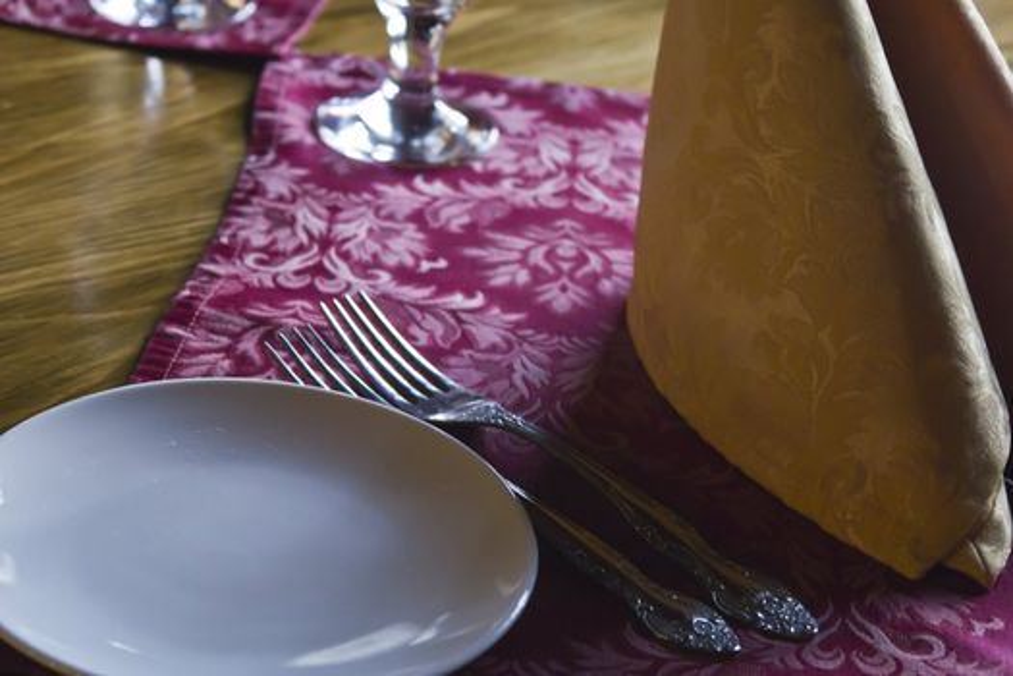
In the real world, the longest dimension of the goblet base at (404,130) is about 73 mm.
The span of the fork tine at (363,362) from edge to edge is 3 mm.
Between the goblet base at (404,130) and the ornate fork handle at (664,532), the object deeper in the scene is the goblet base.
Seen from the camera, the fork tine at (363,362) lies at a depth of 767 mm.
